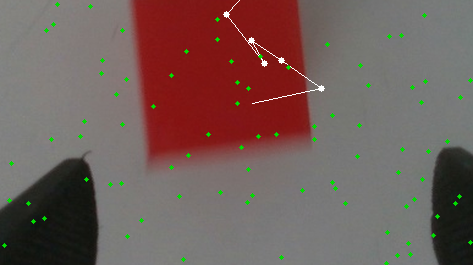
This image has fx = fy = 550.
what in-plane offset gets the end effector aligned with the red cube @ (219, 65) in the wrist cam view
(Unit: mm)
12 millimeters left, 8 millimeters up

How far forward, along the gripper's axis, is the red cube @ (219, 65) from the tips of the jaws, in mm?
49 millimeters

